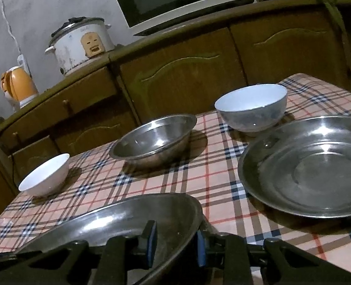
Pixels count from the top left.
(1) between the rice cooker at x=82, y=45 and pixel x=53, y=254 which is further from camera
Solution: rice cooker at x=82, y=45
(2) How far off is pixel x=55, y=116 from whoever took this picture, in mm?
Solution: 799
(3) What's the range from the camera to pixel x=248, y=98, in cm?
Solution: 42.1
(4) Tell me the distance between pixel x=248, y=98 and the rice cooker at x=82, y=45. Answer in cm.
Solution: 75.1
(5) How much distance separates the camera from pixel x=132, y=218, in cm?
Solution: 20.9
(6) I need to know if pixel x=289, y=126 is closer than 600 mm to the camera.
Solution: yep
